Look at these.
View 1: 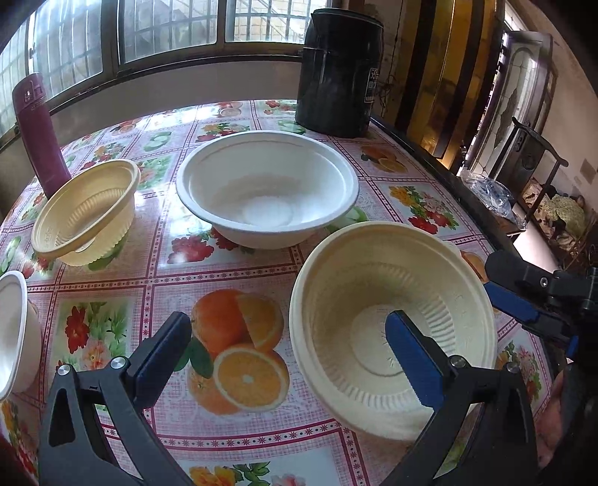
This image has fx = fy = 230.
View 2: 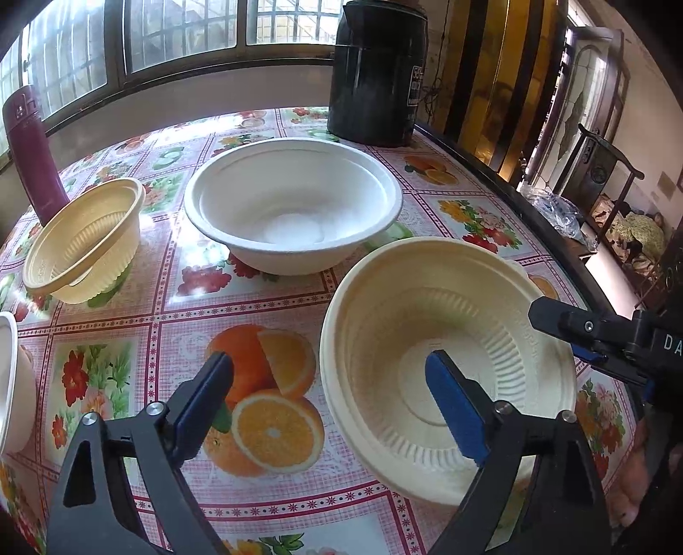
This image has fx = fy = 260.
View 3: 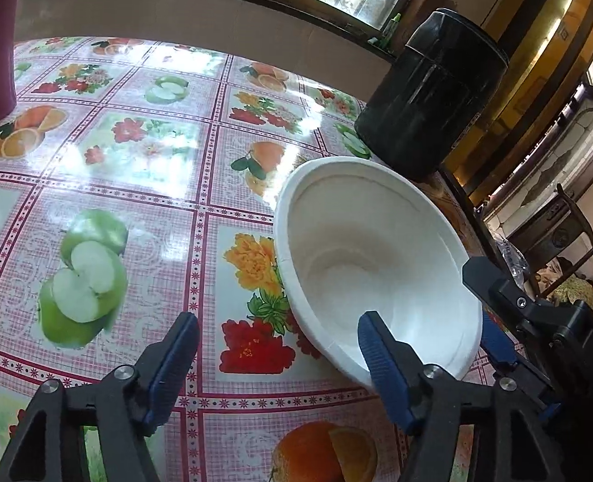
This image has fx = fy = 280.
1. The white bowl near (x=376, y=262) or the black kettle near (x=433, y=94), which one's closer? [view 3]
the white bowl
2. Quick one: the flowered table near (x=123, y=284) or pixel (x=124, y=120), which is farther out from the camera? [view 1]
pixel (x=124, y=120)
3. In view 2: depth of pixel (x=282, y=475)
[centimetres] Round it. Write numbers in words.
ten centimetres
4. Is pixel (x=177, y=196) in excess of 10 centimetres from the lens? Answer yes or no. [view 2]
yes
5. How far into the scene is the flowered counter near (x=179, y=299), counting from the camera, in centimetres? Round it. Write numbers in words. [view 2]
sixteen centimetres
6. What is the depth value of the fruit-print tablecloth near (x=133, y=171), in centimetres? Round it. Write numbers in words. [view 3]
seventeen centimetres
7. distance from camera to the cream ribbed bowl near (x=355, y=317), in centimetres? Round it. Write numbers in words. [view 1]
sixteen centimetres
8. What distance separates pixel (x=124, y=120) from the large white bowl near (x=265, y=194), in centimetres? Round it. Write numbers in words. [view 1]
one hundred seventeen centimetres
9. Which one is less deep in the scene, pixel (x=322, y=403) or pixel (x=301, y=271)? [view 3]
pixel (x=322, y=403)
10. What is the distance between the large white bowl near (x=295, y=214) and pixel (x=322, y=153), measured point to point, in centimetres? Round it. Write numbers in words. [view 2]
six centimetres
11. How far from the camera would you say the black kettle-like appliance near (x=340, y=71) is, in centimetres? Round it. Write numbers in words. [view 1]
twenty-nine centimetres
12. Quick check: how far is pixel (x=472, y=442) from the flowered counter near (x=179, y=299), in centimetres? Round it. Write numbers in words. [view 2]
eighteen centimetres
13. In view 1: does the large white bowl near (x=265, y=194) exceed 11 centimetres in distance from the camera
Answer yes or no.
yes
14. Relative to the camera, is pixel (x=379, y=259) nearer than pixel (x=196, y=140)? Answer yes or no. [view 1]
yes
